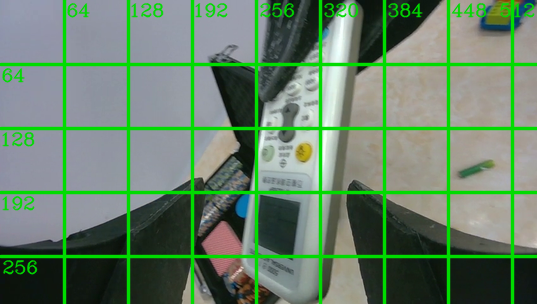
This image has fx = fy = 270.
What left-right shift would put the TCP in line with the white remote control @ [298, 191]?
Right: 1.0 cm.
